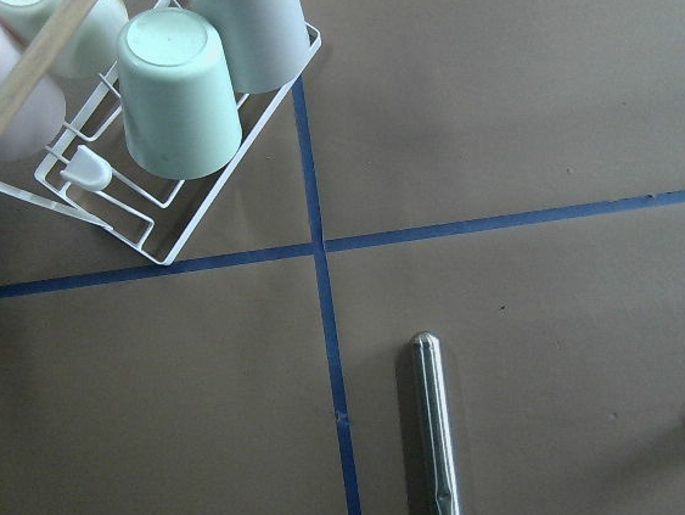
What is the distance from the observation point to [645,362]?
1.433 feet

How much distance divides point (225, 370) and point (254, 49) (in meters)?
0.241

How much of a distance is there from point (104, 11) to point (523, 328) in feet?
1.229

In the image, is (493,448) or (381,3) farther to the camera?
(381,3)

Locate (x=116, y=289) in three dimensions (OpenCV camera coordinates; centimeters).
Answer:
(-18.2, 2.5, 45.2)

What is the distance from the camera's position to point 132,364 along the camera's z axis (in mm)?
446

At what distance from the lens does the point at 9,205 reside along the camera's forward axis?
0.461 meters

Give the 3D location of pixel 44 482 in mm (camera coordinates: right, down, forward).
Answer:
(-233, 176, 438)

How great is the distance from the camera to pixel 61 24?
1.011ft

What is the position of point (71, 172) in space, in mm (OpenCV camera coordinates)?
(-146, -46, 302)

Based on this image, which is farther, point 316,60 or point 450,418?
point 316,60

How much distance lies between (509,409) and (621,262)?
14.4cm

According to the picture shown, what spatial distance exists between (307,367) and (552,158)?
0.256 metres

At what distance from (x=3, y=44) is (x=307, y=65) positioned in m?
0.223

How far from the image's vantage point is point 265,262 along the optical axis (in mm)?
452

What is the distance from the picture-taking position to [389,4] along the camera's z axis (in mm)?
469

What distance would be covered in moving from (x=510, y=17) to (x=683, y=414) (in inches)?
13.38

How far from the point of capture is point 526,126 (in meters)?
0.457

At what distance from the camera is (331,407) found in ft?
1.441

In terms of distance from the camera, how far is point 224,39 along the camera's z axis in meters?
0.334
